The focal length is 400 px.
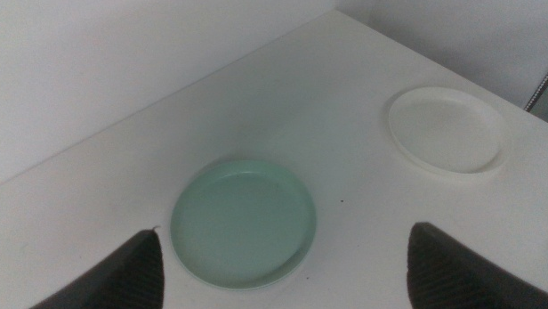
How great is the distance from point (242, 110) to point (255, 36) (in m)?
0.18

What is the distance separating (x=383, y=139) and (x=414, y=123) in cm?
6.2

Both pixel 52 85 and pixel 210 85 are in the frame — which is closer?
pixel 52 85

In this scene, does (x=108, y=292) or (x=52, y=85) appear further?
(x=52, y=85)

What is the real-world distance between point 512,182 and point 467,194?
0.246ft

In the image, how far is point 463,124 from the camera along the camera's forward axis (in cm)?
66.5

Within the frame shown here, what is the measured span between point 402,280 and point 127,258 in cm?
45.7

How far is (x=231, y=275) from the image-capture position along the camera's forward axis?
0.49 meters

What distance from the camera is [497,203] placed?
0.57 meters

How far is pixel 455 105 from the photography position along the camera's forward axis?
695 mm

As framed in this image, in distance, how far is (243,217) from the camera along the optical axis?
0.55 m

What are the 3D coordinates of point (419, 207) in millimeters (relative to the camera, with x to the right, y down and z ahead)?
(202, 73, 563)

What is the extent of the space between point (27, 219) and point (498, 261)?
24.31 inches

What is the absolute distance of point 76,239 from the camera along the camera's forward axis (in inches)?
20.66

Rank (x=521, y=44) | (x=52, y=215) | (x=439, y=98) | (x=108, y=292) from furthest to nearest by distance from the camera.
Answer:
(x=521, y=44) > (x=439, y=98) > (x=52, y=215) > (x=108, y=292)

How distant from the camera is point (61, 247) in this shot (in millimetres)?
518

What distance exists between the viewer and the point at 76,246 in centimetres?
51.8

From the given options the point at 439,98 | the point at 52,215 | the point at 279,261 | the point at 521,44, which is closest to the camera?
the point at 279,261

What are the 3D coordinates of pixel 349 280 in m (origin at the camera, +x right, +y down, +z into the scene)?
(0.091, 0.152, 0.492)

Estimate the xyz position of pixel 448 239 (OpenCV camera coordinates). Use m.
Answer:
(0.045, 0.022, 0.105)

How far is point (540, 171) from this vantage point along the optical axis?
23.84 inches

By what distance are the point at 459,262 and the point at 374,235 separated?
45.8 centimetres
